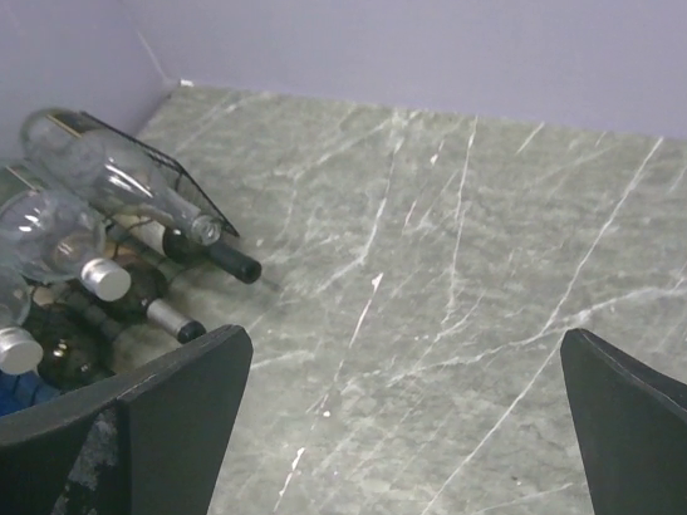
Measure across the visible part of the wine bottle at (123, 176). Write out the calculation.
Real size ≈ 7.8 cm
Endpoints: (102, 209), (141, 149)
Size in the image = sqrt((141 - 102)^2 + (209 - 149)^2) = 72 px
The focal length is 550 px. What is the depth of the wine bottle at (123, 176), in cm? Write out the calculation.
Distance = focal length * real size / size in the image = 550 * 7.8 / 72 = 59.6 cm
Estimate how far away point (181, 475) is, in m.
0.11
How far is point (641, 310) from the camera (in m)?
0.56
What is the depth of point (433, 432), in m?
0.53
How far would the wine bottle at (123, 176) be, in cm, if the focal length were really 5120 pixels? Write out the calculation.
Distance = focal length * real size / size in the image = 5120 * 7.8 / 72 = 554.7 cm
